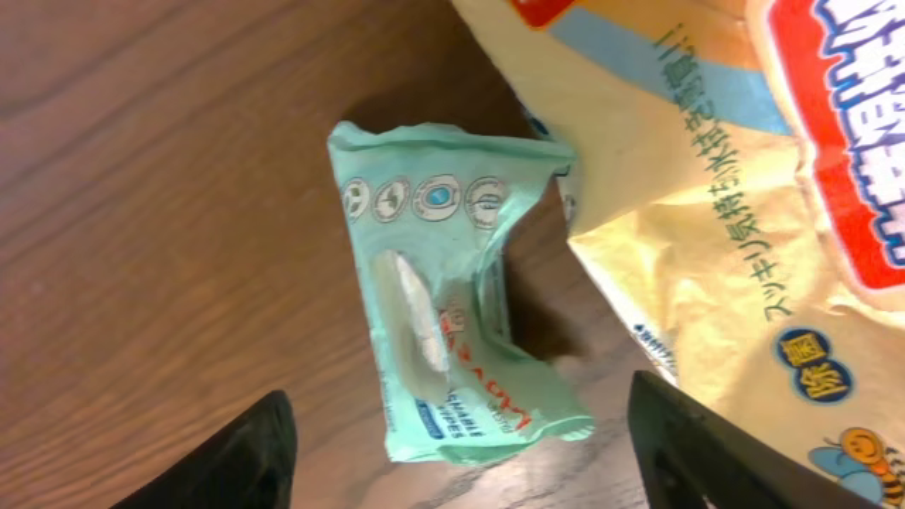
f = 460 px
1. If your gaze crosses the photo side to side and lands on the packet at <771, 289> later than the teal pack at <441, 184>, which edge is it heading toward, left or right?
right
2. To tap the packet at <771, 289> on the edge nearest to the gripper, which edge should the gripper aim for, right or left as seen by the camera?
left
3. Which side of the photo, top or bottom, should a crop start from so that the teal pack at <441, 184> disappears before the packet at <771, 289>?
top
